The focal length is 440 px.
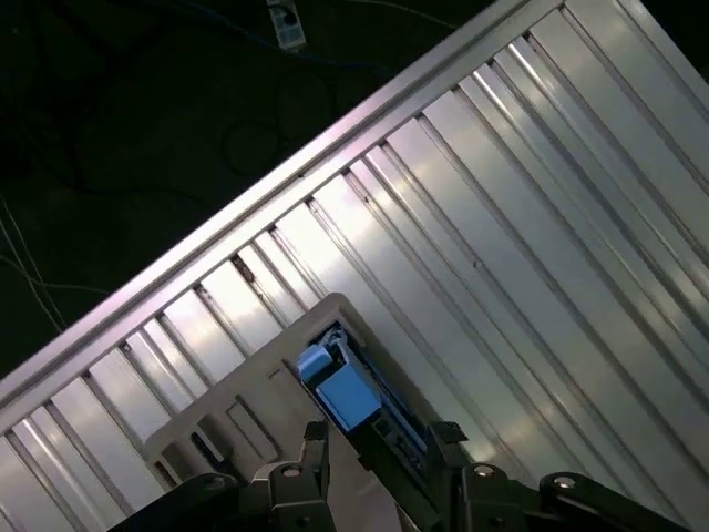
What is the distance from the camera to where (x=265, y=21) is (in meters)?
1.21

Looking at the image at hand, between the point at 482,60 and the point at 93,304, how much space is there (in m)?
1.20

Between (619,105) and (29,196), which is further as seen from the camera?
(29,196)

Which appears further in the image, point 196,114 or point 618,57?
point 196,114

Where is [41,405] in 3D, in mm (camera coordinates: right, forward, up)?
(-262, 366, -112)

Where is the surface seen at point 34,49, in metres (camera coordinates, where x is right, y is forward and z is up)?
(-0.888, 1.214, 0.624)

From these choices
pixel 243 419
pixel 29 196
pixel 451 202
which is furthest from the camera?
pixel 29 196

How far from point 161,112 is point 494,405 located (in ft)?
3.94

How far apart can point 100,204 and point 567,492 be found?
1.35 m

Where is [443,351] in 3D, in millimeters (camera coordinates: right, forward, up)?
(76, 369, -67)

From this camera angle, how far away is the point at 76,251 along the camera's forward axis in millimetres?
1204

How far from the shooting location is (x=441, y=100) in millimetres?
377

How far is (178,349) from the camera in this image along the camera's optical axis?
36.9 centimetres

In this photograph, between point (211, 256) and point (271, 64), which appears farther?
point (271, 64)

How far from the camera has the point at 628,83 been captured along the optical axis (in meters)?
0.38

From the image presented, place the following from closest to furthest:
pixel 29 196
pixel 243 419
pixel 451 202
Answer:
1. pixel 243 419
2. pixel 451 202
3. pixel 29 196

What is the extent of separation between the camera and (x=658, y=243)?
14.69 inches

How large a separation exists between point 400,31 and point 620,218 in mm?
1069

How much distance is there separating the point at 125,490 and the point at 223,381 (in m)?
0.12

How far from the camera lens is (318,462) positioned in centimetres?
12.8

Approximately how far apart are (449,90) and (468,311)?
0.19m

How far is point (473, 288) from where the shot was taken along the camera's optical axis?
0.37m

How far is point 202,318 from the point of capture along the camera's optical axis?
370 mm
